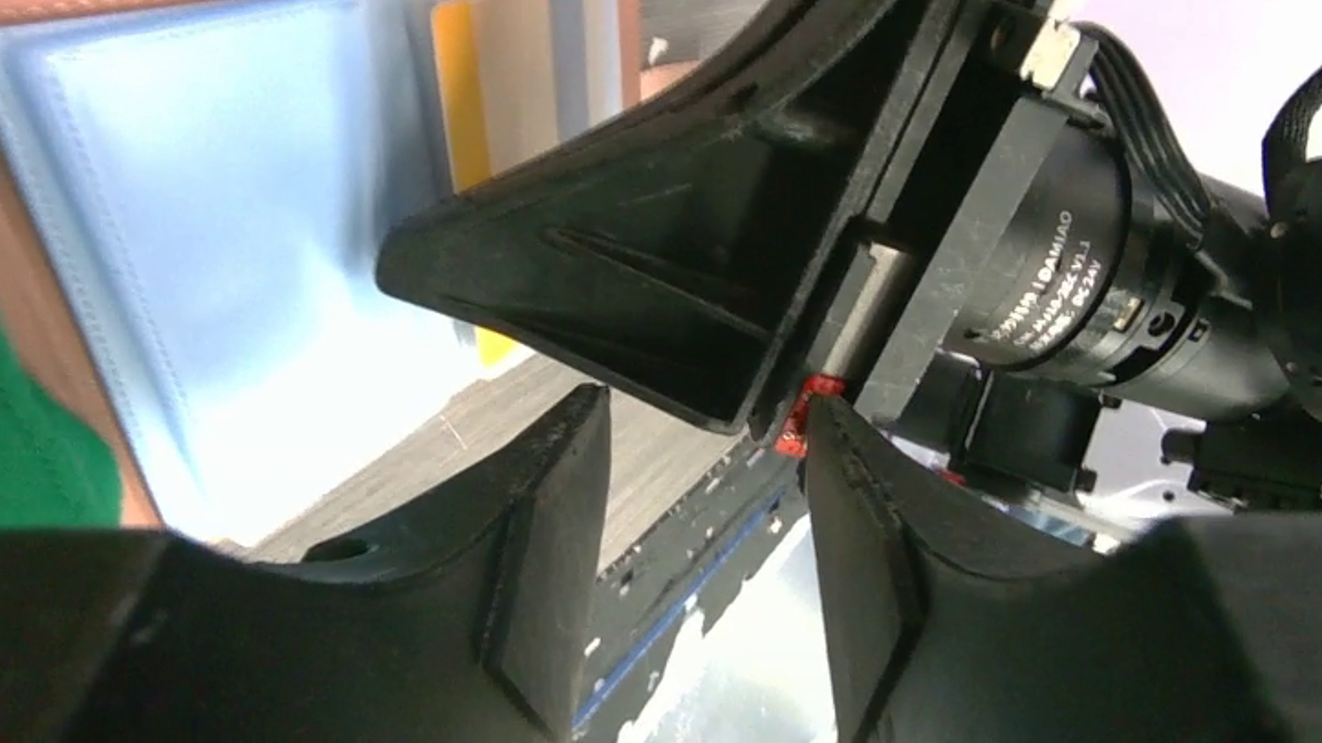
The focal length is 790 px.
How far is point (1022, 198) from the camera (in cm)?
14.8
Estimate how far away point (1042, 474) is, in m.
0.43
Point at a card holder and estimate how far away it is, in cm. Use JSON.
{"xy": [213, 129], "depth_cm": 12.9}
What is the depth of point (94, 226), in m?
0.12
